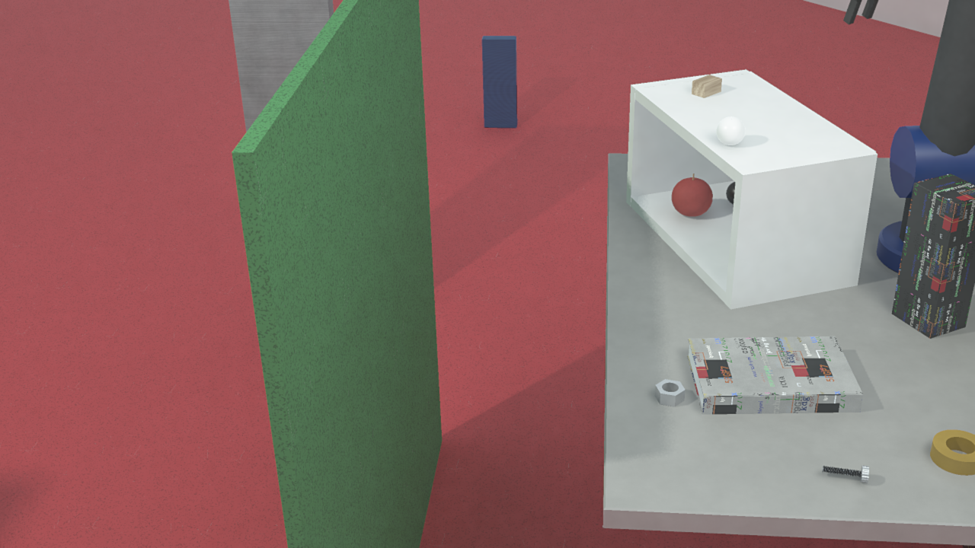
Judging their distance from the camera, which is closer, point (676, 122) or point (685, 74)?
point (676, 122)

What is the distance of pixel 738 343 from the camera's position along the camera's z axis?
4.902 ft

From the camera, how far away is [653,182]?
6.261 ft

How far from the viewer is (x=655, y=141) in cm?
187.3

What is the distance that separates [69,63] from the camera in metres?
4.781

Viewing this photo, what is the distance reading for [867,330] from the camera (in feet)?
5.132

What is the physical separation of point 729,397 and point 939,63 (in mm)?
561

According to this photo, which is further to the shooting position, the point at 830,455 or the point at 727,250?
the point at 727,250

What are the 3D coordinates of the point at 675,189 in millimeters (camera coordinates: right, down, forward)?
(297, -133, 1823)

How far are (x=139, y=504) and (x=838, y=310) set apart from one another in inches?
57.17

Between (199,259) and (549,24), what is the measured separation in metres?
2.393

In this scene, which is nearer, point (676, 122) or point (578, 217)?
point (676, 122)

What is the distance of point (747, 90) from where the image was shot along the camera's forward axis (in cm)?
180.0

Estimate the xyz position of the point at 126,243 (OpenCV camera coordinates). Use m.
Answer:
(-1.044, -0.089, 3.341)

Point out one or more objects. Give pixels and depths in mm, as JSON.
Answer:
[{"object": "block", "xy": [706, 86], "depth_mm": 1766}]

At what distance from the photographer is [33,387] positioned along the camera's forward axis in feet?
8.865

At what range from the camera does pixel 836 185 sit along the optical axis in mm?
1575

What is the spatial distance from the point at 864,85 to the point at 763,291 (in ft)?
9.808
